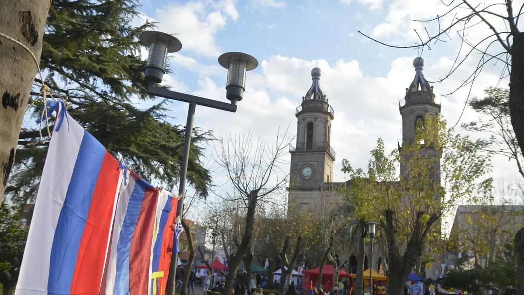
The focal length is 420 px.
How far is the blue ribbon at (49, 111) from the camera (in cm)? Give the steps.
Endpoints: (36, 122), (62, 101)
Real size ≈ 25.3 cm
Size in the image = √((62 − 36)² + (122 − 101)²) = 33 px
Distance = focal length × real size ÷ size in the image = 420 × 25.3 ÷ 33 = 322.0 cm
